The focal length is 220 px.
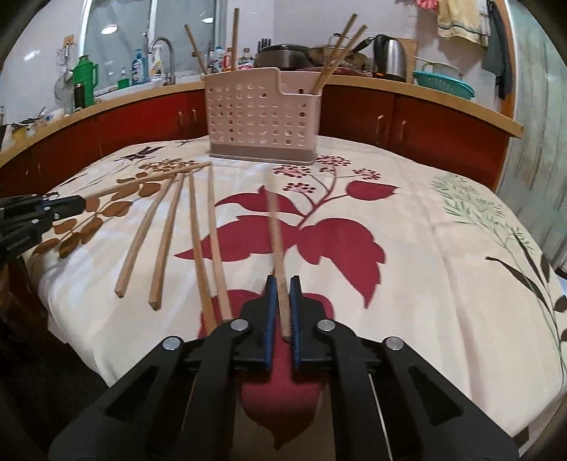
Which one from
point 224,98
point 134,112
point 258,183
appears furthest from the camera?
point 134,112

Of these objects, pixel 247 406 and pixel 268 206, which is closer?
pixel 247 406

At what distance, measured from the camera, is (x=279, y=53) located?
901 millimetres

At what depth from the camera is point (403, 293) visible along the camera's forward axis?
127 millimetres

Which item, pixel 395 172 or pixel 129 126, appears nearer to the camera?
pixel 395 172

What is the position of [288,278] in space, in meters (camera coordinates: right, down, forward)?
(0.003, 0.032, 0.139)

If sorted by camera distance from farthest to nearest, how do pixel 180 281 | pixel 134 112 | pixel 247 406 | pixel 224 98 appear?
1. pixel 134 112
2. pixel 224 98
3. pixel 180 281
4. pixel 247 406

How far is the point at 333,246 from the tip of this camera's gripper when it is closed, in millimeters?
57

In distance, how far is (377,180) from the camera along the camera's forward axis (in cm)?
28.3

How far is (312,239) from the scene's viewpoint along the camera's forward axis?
0.566 ft

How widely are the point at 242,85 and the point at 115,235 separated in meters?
0.26

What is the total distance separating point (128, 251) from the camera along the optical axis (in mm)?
153

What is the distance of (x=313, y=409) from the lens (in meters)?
0.07

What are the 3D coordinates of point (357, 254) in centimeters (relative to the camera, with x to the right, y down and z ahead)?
(5.6, 1.9, 15.9)

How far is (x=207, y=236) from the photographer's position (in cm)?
17.3

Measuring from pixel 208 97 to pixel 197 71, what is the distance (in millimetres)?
1404

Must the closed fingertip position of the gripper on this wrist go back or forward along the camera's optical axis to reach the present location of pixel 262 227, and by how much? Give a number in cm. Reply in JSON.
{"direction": "forward", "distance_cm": 5.5}

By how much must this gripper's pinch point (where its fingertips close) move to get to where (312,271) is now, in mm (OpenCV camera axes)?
(18, -8, 16)

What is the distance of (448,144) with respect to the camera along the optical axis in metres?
0.46

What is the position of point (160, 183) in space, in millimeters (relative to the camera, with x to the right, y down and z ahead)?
(-176, -65, 270)

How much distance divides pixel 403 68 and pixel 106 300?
3.354ft

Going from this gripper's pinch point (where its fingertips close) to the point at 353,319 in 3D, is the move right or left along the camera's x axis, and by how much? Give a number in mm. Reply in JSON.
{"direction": "right", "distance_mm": 39}

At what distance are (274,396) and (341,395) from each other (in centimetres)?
4.3

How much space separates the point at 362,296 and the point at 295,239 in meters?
0.07

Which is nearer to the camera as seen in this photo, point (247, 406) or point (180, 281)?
point (247, 406)

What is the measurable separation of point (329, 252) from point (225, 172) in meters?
0.20

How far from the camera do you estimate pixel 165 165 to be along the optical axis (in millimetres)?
331
